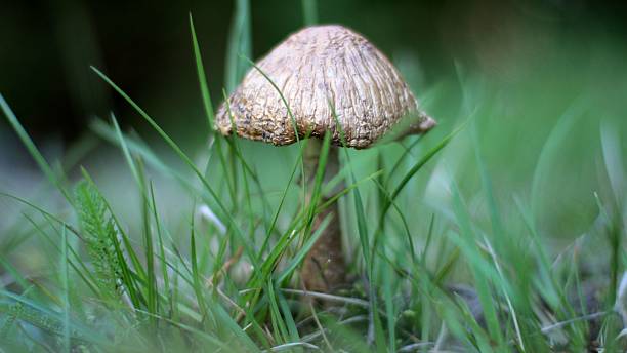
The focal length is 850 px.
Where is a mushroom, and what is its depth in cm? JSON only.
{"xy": [318, 109], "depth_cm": 23.1}
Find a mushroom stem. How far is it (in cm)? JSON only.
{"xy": [330, 241], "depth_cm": 26.9}
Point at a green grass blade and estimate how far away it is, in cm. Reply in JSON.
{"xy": [202, 76], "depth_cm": 24.5}
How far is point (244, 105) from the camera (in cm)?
24.1
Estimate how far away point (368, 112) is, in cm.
23.5
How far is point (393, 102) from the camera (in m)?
0.240
